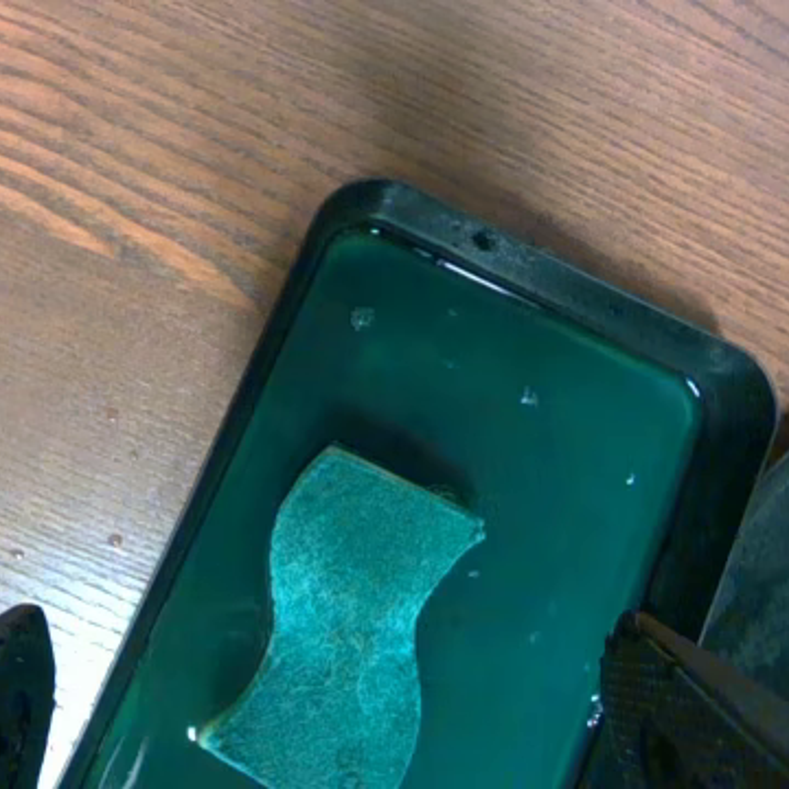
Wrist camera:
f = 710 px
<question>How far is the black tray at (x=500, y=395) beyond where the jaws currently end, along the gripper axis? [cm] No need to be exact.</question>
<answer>Around 19 centimeters to go.</answer>
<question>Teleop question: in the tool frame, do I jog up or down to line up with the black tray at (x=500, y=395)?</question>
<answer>To aim directly at the black tray at (x=500, y=395), the end effector must shift, in its own frame, down.</answer>
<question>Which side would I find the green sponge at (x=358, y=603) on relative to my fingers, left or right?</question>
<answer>Looks like right.</answer>
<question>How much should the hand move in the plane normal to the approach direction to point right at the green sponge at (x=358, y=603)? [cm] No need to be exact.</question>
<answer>Move the gripper 1 centimeter right and 10 centimeters down.</answer>
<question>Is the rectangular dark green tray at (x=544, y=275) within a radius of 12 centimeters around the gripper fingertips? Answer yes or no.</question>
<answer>No</answer>
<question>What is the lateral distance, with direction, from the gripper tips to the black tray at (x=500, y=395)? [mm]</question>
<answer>It's 70 millimeters right.</answer>
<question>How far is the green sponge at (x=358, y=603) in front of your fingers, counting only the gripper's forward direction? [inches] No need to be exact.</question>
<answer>The green sponge at (x=358, y=603) is 5 inches ahead.</answer>
